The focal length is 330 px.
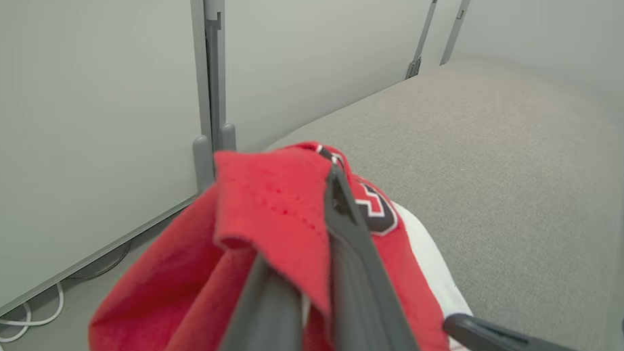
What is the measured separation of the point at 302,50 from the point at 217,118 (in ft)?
0.966

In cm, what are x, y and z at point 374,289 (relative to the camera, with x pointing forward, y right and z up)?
(6.5, 1.2, -2.2)

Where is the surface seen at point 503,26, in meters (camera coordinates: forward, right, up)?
(1.230, 0.759, 0.589)

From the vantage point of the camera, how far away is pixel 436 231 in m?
0.429

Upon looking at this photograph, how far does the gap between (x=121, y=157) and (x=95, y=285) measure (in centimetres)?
29.3

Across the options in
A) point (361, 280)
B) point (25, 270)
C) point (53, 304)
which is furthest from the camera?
point (53, 304)

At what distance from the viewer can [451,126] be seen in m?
0.629

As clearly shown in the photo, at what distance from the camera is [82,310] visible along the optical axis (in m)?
0.662

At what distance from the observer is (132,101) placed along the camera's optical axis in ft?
1.899

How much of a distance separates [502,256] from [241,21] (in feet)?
2.048

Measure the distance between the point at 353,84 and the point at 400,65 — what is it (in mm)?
376

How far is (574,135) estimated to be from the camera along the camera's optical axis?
687mm

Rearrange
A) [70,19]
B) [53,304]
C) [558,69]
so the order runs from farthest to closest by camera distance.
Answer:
[558,69]
[53,304]
[70,19]

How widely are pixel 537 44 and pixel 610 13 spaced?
0.232 metres

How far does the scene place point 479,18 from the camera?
1.283 m

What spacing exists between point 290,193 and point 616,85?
149.0 centimetres

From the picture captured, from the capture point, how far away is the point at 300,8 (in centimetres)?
77.5

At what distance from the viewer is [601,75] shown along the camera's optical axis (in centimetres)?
108.4

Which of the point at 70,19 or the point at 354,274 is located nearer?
the point at 354,274

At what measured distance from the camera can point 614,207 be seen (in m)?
0.530

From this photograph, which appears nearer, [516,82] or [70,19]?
[70,19]

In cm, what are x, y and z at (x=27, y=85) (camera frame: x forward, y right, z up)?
(44.7, -39.2, 12.3)

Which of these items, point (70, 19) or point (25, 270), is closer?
point (70, 19)
